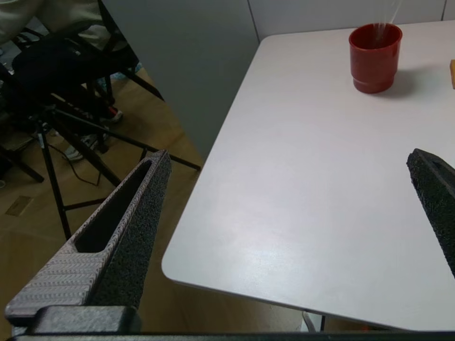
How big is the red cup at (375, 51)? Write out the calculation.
Real size ≈ 11.3 cm
Endpoints: (375, 23), (375, 92)
Size in the image = 92 − 23 = 69 px
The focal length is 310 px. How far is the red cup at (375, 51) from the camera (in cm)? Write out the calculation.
Distance = focal length × real size ÷ size in the image = 310 × 11.3 ÷ 69 = 50.8 cm
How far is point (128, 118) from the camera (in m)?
2.05
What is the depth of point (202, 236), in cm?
44.0
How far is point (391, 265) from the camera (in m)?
0.35
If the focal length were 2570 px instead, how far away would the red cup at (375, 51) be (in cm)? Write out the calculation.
Distance = focal length × real size ÷ size in the image = 2570 × 11.3 ÷ 69 = 420.9 cm
